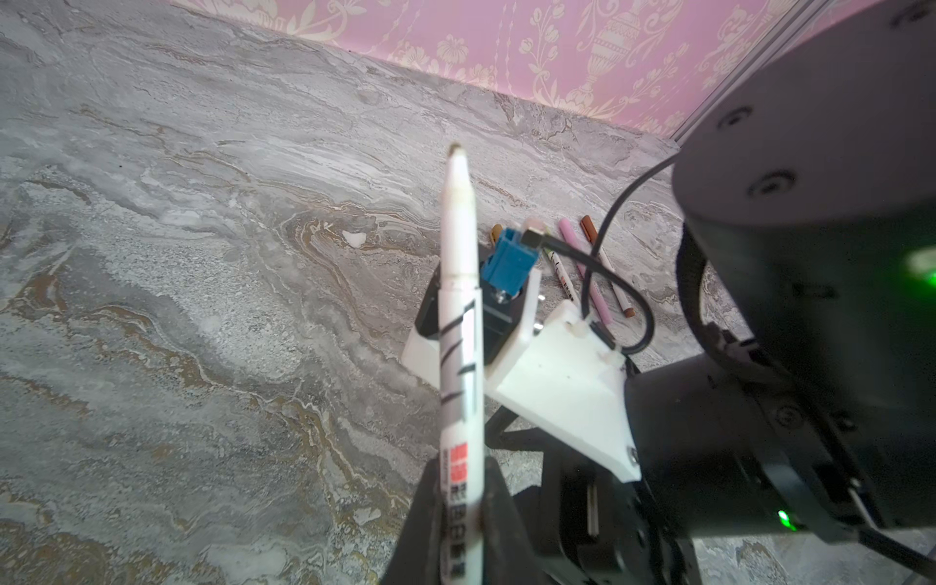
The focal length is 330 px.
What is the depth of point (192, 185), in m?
0.28
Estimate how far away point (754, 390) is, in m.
0.10
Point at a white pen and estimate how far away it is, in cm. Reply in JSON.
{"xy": [458, 329], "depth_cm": 7.3}
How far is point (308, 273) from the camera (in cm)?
27.2
